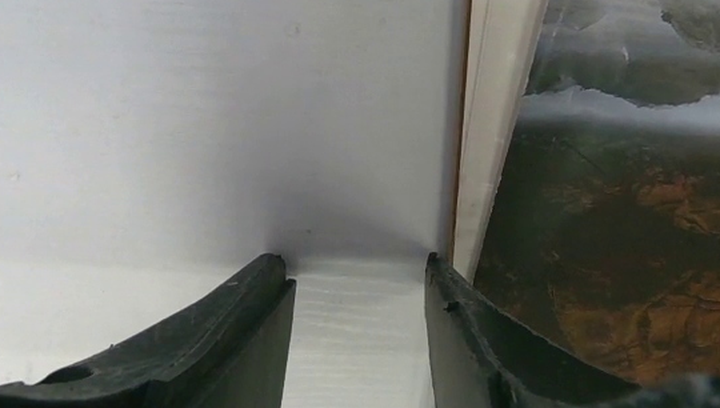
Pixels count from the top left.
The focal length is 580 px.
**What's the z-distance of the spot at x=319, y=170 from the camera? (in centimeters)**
The spot at x=319, y=170 sits about 13.1 centimeters away.

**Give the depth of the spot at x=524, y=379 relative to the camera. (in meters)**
The spot at x=524, y=379 sits about 0.072 meters away.

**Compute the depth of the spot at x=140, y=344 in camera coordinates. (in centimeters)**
Depth: 8.8 centimeters.

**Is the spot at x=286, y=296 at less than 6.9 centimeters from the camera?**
no

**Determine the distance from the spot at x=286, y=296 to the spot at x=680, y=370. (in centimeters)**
My estimate is 11.8 centimeters.

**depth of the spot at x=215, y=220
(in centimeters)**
I'd say 14.1 centimeters.

